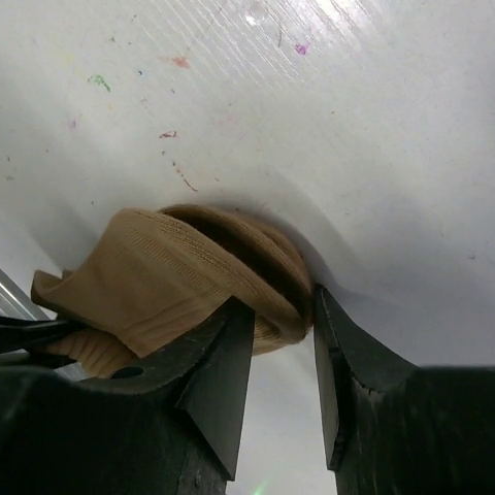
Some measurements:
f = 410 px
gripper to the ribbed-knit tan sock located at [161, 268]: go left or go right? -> left
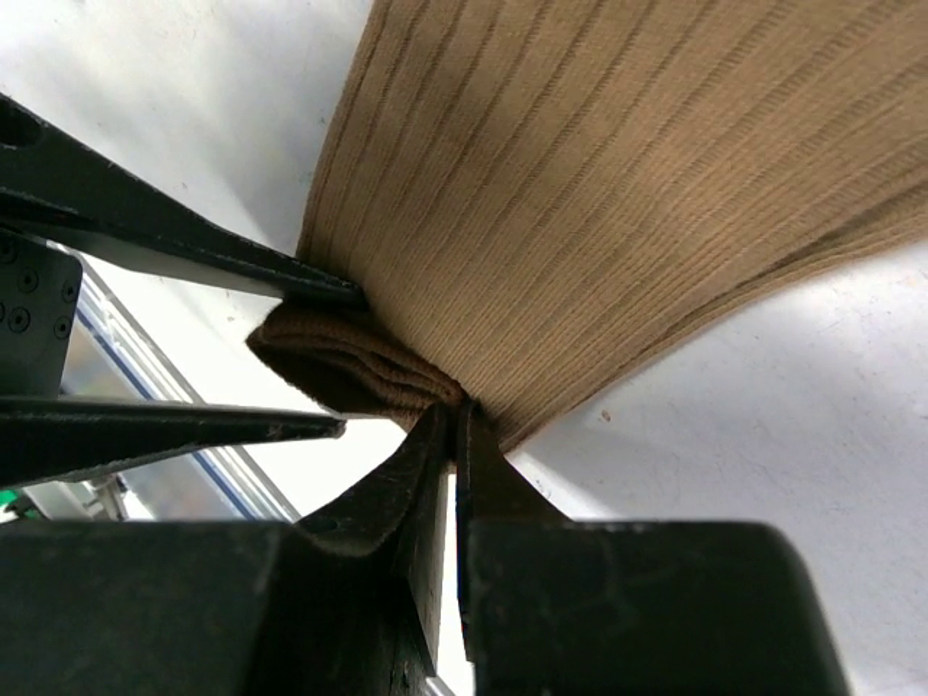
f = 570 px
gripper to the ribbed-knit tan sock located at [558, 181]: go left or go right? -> right
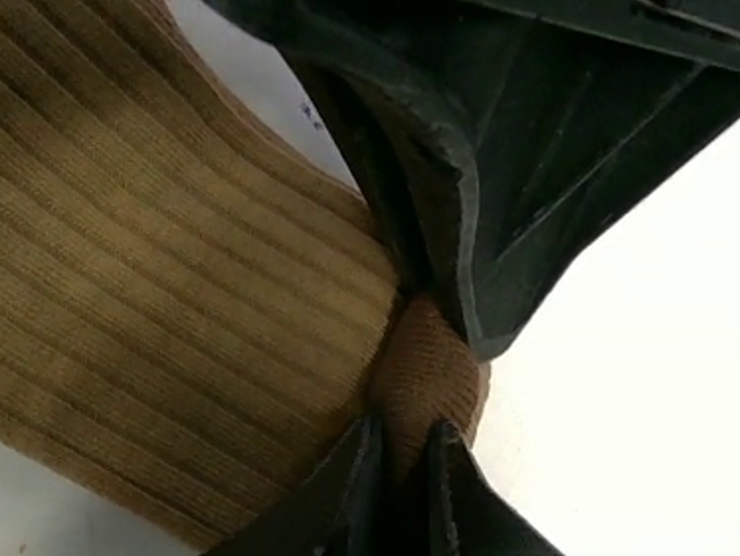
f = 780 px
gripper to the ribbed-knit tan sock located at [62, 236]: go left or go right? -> left
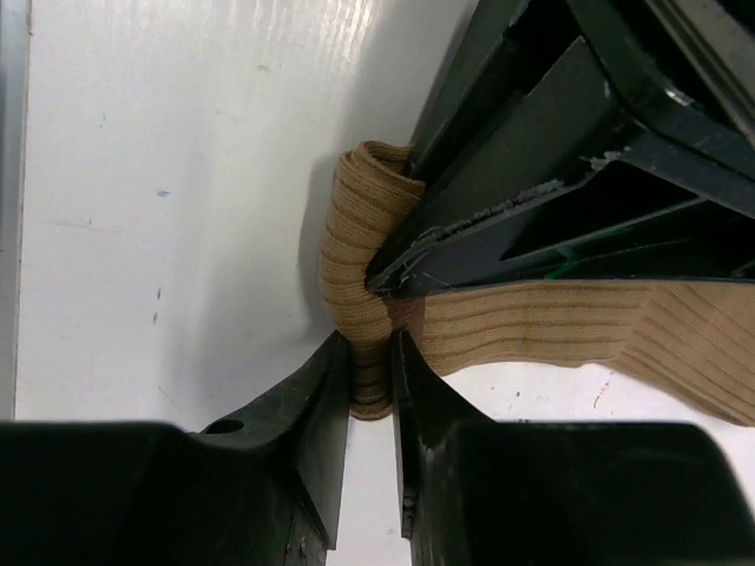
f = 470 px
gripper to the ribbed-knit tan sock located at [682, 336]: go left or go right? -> right
